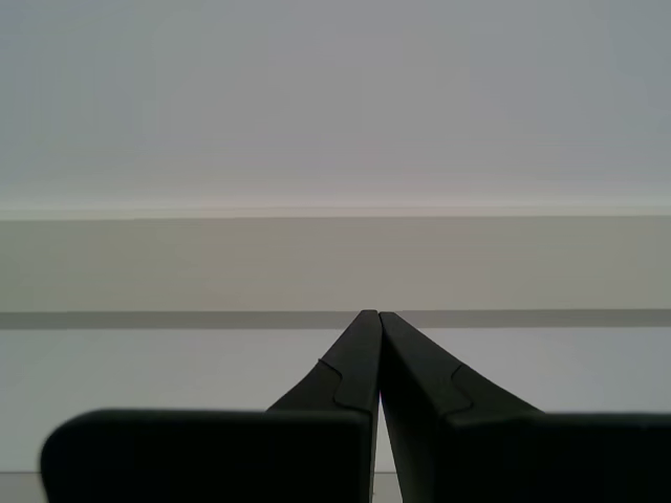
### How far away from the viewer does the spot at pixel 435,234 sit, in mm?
480 millimeters from the camera.

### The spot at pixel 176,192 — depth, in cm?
Around 48.2 centimeters.

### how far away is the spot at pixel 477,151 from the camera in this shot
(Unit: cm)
About 46.3 centimeters.

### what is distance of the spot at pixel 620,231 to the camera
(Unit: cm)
Somewhere near 47.7 centimeters.

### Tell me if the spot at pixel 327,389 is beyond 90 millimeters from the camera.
no

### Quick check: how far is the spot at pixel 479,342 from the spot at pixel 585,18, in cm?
About 37.0 centimeters.

